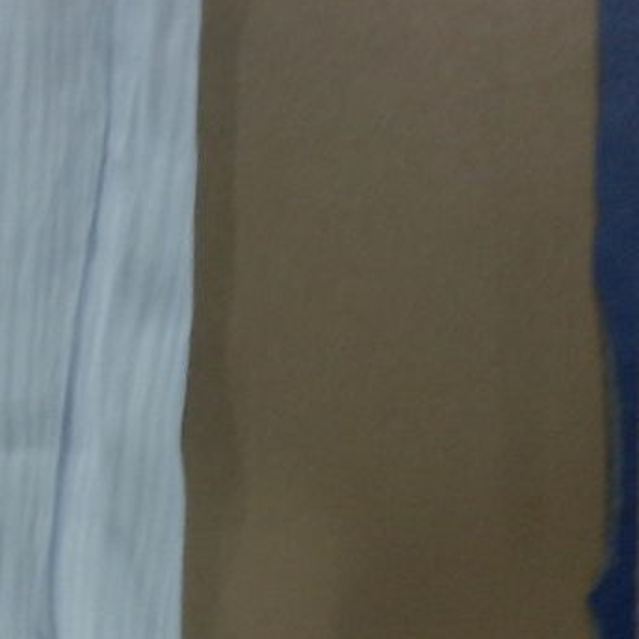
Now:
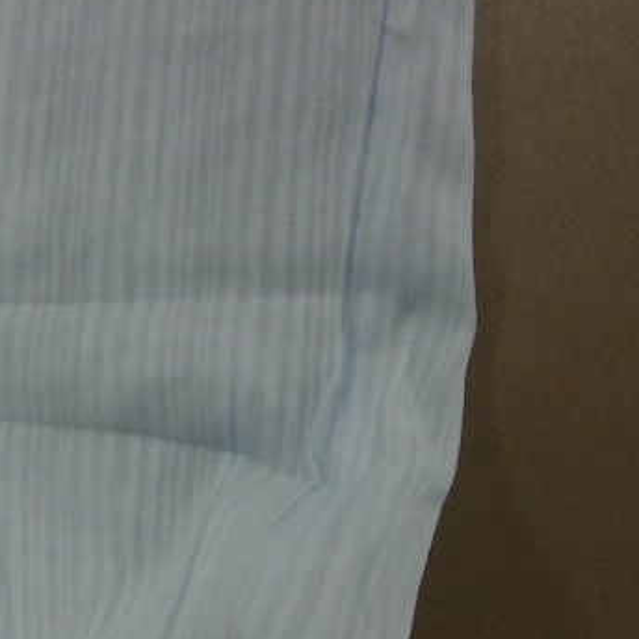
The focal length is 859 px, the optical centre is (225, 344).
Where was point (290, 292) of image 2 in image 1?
[8, 449]
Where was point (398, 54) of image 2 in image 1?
[121, 182]
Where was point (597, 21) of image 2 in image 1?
[336, 140]
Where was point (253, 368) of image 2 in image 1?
out of view
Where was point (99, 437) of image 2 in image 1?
out of view
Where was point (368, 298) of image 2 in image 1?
[86, 456]
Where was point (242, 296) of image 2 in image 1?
out of view
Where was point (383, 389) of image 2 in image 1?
[101, 558]
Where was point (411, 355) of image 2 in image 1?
[132, 520]
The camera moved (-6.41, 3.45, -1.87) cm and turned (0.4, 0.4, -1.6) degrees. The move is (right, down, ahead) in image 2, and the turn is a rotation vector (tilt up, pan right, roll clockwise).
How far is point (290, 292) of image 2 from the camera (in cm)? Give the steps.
Match in image 1: (8, 449)
Lens distortion: small
Corrected for the turn = (8, 449) rotated by (-0.4, -0.4, 1.6) degrees = (-2, 449)
Disparity in x = -2 − 290 = -292 px
Pixels from centre = -2 − 225 = -227 px
Depth = (focal length × move right − pixels from centre × move ahead) ÷ disparity = (859 × (-6.41) − (-227) × (-1.87)) ÷ (-292) = (-5506.19 − 424.49) ÷ (-292) = -5930.68 ÷ (-292) = 20.3 cm
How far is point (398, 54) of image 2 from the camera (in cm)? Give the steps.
Match in image 1: (121, 182)
Lens distortion: small
Corrected for the turn = (121, 182) rotated by (-0.4, -0.4, 1.6) degrees = (120, 185)
Disparity in x = 120 − 398 = -278 px
Pixels from centre = 120 − 225 = -105 px
Depth = (focal length × move right − pixels from centre × move ahead) ÷ disparity = (859 × (-6.41) − (-105) × (-1.87)) ÷ (-278) = (-5506.19 − 196.35) ÷ (-278) = -5702.54 ÷ (-278) = 20.5 cm
